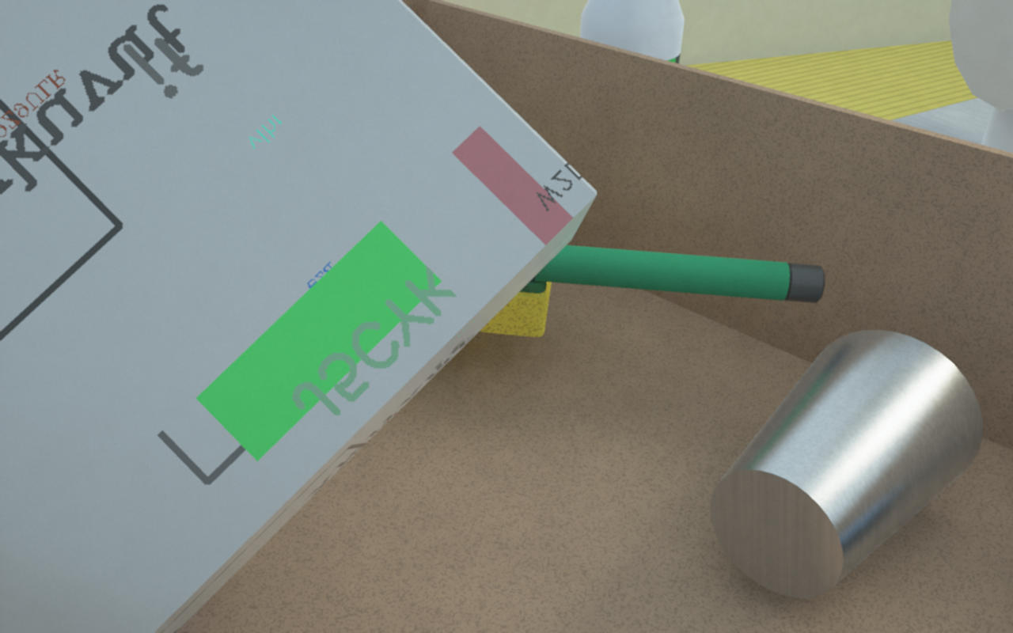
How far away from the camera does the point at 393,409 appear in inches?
10.24

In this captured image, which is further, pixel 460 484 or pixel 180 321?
pixel 460 484

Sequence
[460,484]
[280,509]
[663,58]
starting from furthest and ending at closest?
[663,58] → [460,484] → [280,509]

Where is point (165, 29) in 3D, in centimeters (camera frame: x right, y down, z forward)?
(-8.3, -7.0, 23.3)

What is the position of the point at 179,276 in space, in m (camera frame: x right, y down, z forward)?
(-0.077, -0.009, 0.227)

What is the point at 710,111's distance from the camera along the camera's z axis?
0.425m

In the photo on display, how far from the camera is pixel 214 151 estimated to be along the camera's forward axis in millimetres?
230

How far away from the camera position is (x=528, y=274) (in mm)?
262

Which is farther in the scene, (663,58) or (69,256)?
(663,58)

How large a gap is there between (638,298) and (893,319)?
4.98 inches

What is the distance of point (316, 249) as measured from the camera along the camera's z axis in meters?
0.229

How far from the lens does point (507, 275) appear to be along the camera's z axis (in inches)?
9.05

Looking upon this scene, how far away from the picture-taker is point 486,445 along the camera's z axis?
1.259 ft

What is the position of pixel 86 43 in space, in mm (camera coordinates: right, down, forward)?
(-102, -66, 232)

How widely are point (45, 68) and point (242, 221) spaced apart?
6.1 cm

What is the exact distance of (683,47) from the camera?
372.0 centimetres

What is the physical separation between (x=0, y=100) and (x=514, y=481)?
217 millimetres

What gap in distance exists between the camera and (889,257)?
0.394 meters

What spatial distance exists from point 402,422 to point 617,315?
13.1 centimetres

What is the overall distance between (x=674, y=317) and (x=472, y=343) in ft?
0.334

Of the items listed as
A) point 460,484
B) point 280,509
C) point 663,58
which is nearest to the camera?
point 280,509

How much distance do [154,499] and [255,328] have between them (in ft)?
0.148

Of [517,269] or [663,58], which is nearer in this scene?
[517,269]
